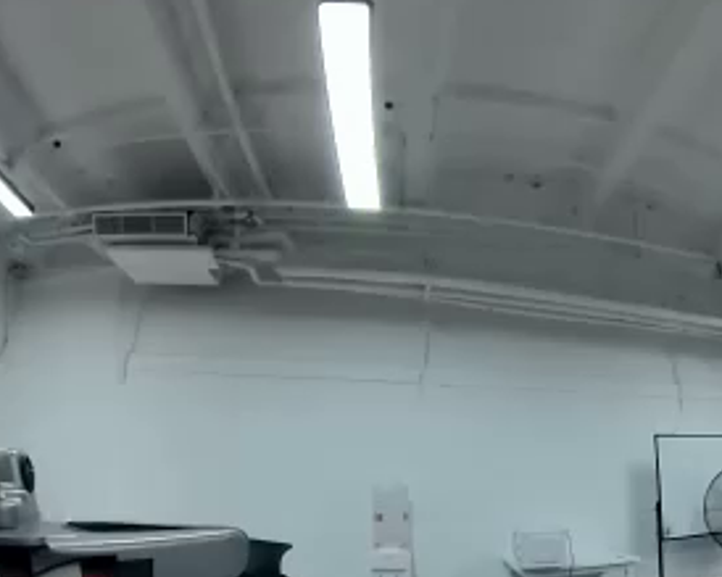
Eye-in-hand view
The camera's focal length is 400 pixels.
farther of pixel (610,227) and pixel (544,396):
Pixel (610,227)
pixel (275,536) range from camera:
8.7 ft
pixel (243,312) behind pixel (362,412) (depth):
1.9 ft
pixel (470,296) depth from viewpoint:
9.6 ft
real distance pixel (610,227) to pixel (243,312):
11.1 ft
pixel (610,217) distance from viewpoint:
10.5 ft
